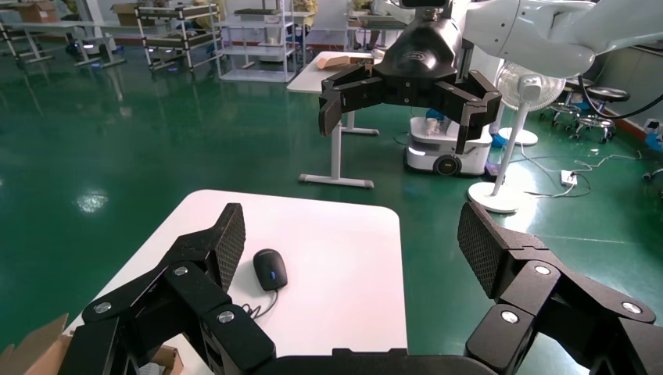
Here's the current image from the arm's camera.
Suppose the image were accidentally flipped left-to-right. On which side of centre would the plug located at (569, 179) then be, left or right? left
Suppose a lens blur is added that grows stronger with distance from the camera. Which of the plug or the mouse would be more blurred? the plug
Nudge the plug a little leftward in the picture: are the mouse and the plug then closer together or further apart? closer together
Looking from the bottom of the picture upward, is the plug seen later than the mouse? yes
